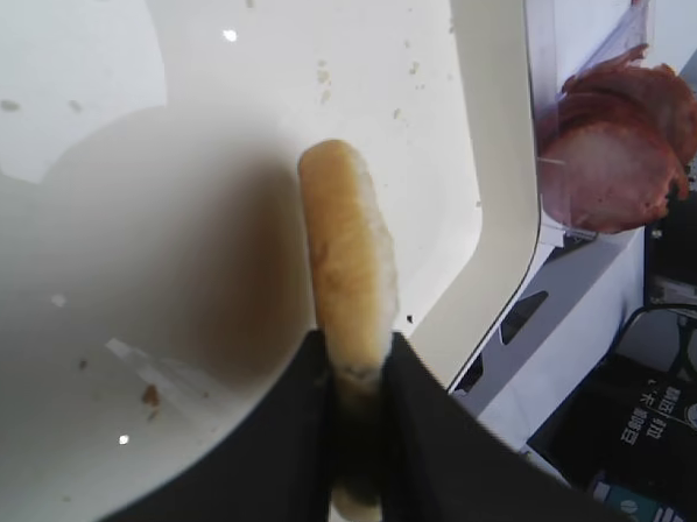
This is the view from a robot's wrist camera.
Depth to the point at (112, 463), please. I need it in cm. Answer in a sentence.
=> The range from the camera to the point at (112, 463) is 15 cm.
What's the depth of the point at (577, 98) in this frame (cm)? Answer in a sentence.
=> The range from the camera to the point at (577, 98) is 25 cm.
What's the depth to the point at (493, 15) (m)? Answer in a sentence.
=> From the viewpoint of this photo, the point at (493, 15) is 0.20 m away.
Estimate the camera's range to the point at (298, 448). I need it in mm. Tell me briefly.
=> The point at (298, 448) sits 75 mm from the camera.
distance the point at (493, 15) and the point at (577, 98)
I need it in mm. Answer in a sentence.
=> In the real scene, the point at (493, 15) and the point at (577, 98) are separated by 70 mm, point to point.
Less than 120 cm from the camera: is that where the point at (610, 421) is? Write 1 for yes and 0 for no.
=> 0
